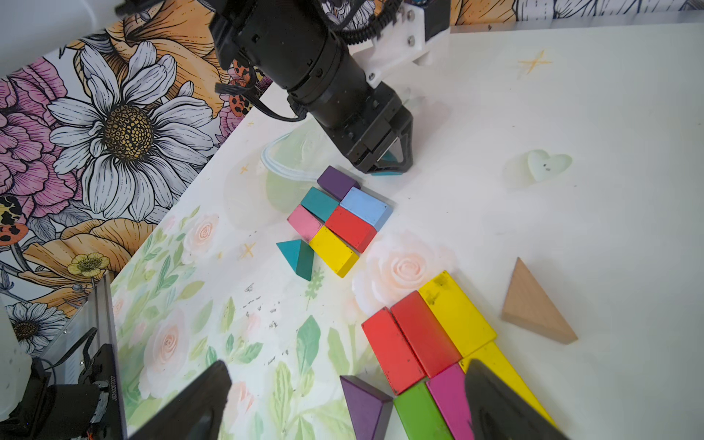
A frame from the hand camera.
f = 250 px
<question>Identify whichever of the point at x=482, y=52 and the point at x=301, y=352 lies farther from the camera.</question>
<answer>The point at x=482, y=52.</answer>
<question>Find the distance between the point at x=321, y=298 and the camera. Use centimetres.</question>
<answer>27.8 centimetres.</answer>
<question>If you measured from the camera, would the point at x=351, y=261 or the point at x=422, y=283 be closer?</question>
<answer>The point at x=422, y=283.</answer>
